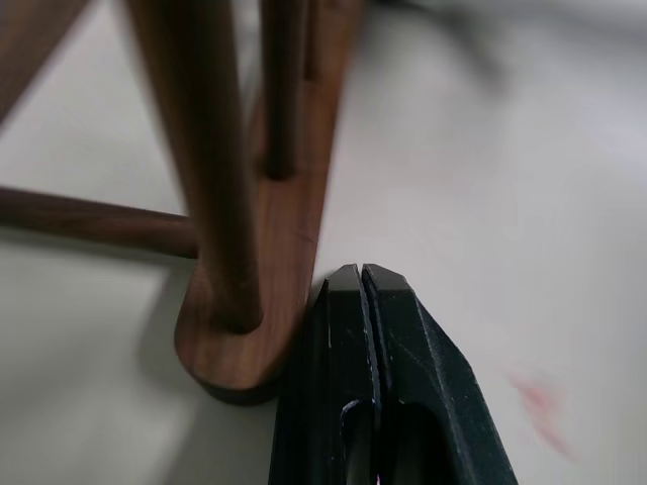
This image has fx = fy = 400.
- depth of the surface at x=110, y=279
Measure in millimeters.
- It's about 94 millimeters away.
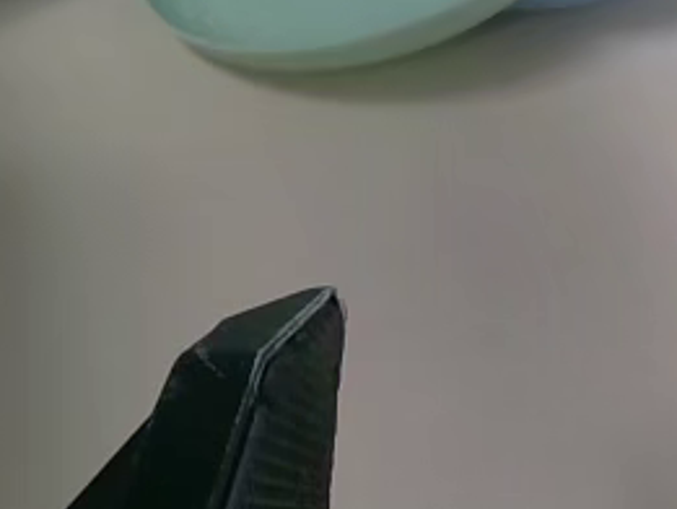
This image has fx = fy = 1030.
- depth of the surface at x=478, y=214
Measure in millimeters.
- It's about 320 millimeters away.
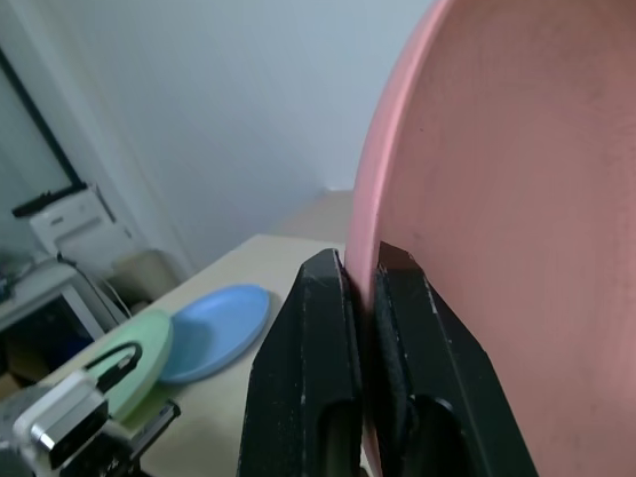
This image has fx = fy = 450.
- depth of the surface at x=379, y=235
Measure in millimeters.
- It's about 77 millimeters away.
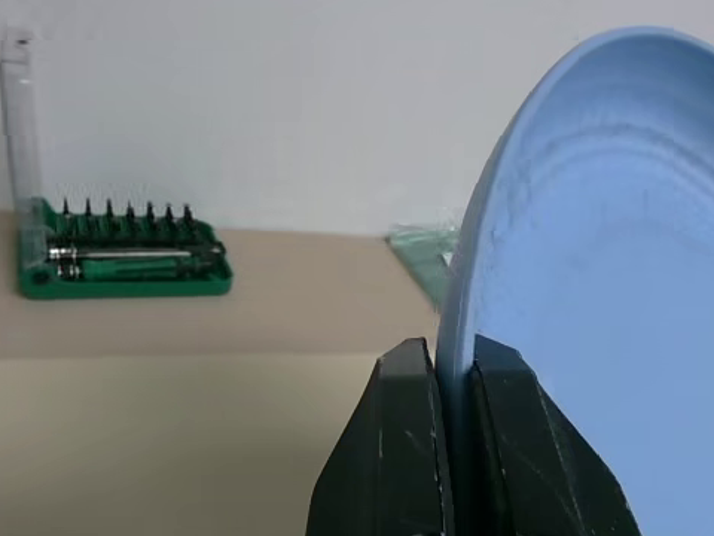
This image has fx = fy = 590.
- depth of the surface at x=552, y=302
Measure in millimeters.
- It's about 129 millimeters away.
